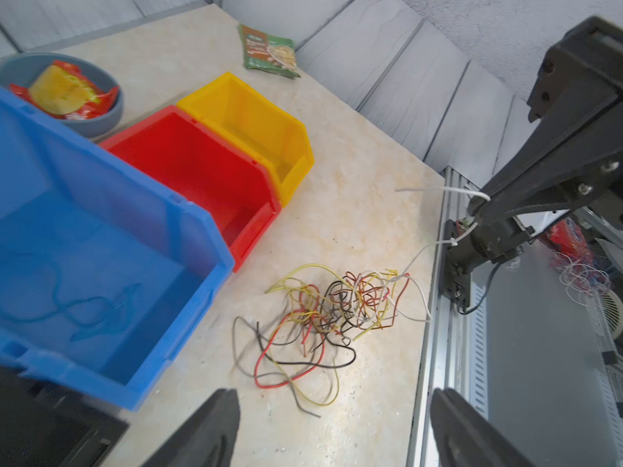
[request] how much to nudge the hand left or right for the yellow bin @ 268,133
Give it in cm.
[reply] 9.8cm left
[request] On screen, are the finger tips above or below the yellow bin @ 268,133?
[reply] Below
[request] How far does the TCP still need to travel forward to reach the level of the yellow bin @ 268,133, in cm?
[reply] Roughly 40.5cm
